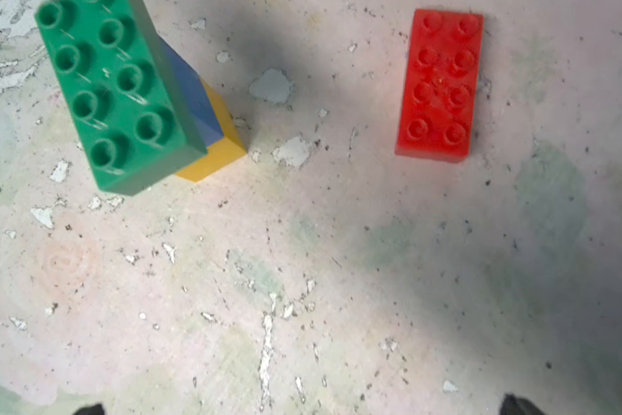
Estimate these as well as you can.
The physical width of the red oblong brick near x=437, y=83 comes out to 3 centimetres.
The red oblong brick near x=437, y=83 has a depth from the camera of 20 centimetres.
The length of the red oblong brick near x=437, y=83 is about 7 centimetres.
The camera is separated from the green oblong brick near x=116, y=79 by 13 centimetres.
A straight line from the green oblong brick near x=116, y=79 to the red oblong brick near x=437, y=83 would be 14 centimetres long.
